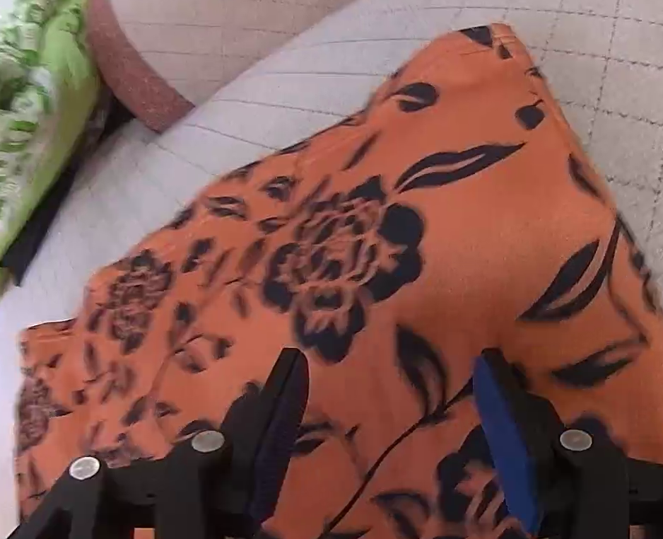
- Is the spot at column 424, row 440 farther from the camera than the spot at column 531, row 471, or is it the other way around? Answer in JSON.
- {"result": "spot at column 424, row 440"}
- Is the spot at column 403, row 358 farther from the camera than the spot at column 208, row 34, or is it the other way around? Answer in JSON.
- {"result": "spot at column 208, row 34"}
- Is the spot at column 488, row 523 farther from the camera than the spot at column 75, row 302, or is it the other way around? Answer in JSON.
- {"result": "spot at column 75, row 302"}
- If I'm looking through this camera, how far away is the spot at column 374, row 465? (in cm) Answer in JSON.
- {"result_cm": 13.5}
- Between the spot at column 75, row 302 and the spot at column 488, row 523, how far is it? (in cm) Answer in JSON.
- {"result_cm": 43.2}
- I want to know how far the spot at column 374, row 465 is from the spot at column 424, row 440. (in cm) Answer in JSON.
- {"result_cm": 2.0}
